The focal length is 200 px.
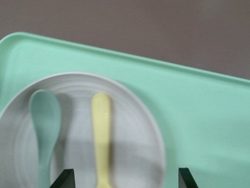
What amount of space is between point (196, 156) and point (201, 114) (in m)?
0.05

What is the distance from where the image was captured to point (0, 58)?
26.2 centimetres

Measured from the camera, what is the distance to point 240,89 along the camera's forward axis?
22.6 centimetres

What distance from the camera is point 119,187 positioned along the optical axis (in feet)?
0.77

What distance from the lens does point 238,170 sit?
0.727 ft

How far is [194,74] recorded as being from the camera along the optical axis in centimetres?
23.5

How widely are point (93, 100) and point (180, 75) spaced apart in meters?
0.11

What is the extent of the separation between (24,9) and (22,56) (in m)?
0.06

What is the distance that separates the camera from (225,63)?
0.762 feet

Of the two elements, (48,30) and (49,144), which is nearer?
(49,144)

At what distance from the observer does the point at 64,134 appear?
244mm

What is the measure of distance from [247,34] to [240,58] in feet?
0.10

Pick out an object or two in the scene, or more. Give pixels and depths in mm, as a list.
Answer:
- fork (102, 157): 234 mm

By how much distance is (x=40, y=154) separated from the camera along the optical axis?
229mm

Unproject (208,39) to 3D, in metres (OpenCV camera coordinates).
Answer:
(0.101, -0.065, 0.237)

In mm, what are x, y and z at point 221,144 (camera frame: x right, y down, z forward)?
(113, 59, 226)

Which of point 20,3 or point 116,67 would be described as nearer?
point 116,67

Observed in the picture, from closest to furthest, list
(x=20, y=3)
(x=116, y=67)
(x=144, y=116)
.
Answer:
(x=144, y=116), (x=116, y=67), (x=20, y=3)
